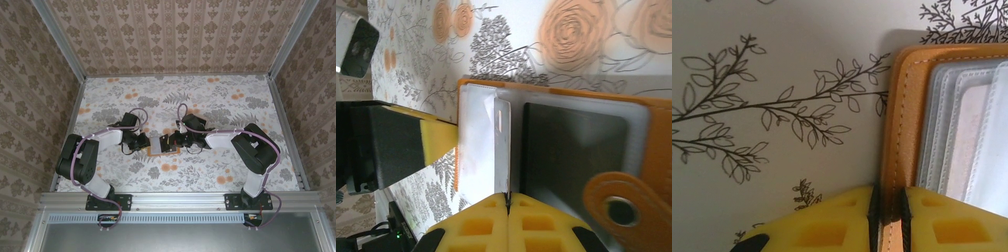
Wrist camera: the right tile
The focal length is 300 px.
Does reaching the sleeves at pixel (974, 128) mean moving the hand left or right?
Right for the sleeves at pixel (974, 128).
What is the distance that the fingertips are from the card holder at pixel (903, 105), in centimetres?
Something like 3.3 cm.
